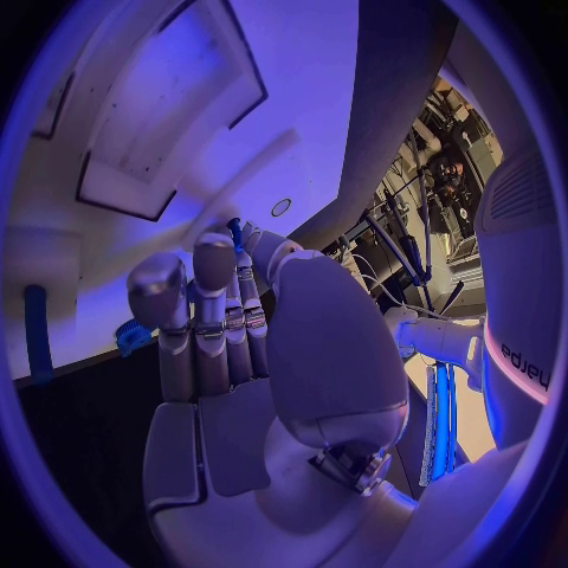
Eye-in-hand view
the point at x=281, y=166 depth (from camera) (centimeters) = 10.4
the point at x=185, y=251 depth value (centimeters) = 12.3
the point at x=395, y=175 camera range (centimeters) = 208.7
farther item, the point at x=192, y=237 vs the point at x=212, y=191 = point at x=192, y=237
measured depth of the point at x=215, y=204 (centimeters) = 10.2
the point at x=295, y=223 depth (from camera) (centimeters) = 22.3
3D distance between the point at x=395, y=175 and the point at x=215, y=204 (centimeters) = 321.5
